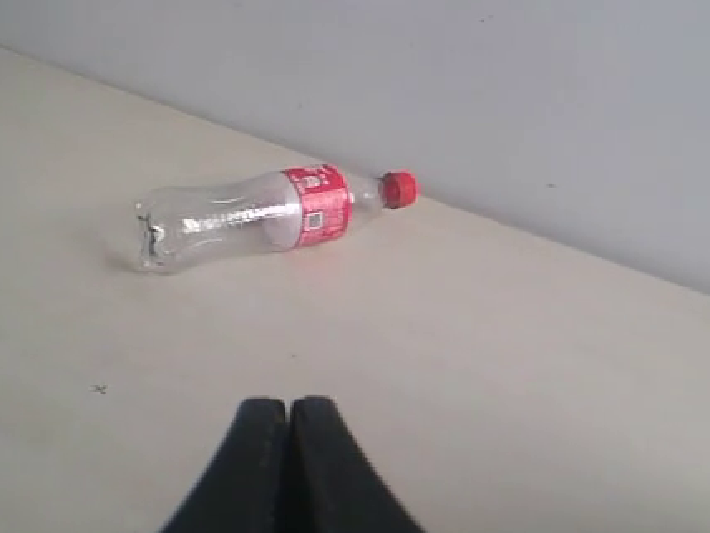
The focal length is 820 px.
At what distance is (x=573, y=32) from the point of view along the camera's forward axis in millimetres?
653

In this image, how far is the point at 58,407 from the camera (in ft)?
1.512

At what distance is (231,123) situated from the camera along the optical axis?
0.834m

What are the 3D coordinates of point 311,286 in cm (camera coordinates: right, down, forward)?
(-3.3, 1.5, 60.8)

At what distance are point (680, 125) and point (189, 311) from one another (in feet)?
1.317

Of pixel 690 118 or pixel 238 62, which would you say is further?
pixel 238 62

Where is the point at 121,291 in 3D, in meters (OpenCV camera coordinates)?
(-0.163, 0.018, 0.563)

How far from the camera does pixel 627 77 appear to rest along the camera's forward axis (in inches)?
25.70

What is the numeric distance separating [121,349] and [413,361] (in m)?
0.192

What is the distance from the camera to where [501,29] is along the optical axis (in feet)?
2.211

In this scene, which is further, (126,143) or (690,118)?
(126,143)

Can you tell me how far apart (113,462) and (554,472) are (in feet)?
0.822

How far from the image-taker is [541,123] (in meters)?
0.699

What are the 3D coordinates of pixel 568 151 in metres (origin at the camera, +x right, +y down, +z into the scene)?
(0.177, -0.096, 0.701)

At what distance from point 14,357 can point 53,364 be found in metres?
0.025

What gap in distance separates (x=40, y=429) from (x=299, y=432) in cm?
38.6

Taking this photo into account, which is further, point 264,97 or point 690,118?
point 264,97

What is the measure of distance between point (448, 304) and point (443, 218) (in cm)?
13.6

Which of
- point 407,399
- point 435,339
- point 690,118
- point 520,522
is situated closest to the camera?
point 520,522

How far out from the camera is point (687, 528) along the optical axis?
477 millimetres

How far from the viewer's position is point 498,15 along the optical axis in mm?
670

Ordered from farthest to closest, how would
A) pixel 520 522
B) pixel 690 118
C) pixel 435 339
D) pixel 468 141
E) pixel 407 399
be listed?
pixel 468 141 → pixel 690 118 → pixel 435 339 → pixel 407 399 → pixel 520 522

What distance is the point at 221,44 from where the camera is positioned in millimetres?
794
